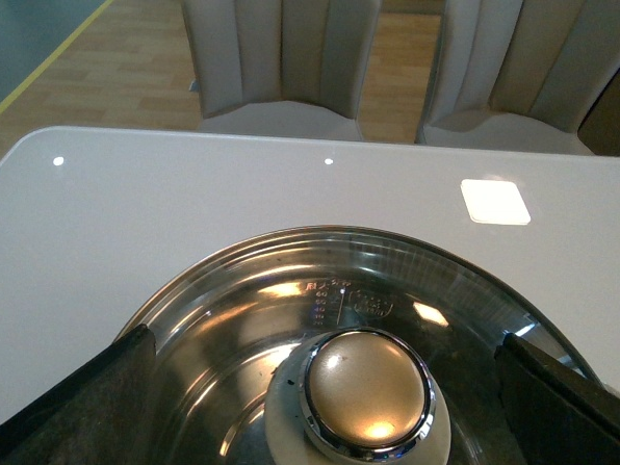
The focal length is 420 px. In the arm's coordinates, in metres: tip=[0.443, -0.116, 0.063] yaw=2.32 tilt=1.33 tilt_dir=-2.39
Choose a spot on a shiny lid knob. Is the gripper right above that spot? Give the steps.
Shiny lid knob: at (369, 393)
Spot straight below the gripper: (309, 409)
Offset right in the image ≈ 0.019 m
Offset up in the image ≈ 0.004 m
Image right, in the arm's axes = (cos(yaw), sin(yaw)) = (cos(2.32), sin(2.32)) = (-0.681, 0.732)
Image up, in the arm's axes = (-sin(yaw), cos(yaw)) = (-0.732, -0.681)
Move = offset right × image right + offset up × image up = 0.019 × (-0.681, 0.732) + 0.004 × (-0.732, -0.681) = (-0.016, 0.011) m
Target = tip + move = (0.443, -0.116) + (-0.016, 0.011) = (0.427, -0.105) m
Length of the move = √((-0.016)² + 0.011²) = 0.019 m
Lined up (within 0.02 m)? 0.019 < 0.02, so yes
